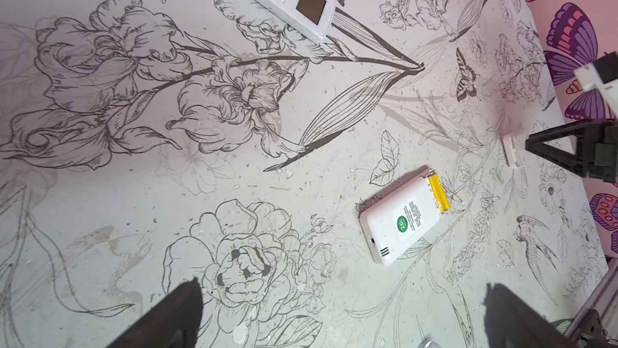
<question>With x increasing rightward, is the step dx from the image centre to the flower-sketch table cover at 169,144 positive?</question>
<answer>no</answer>
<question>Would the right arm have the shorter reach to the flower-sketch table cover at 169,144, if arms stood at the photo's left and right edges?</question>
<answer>no</answer>
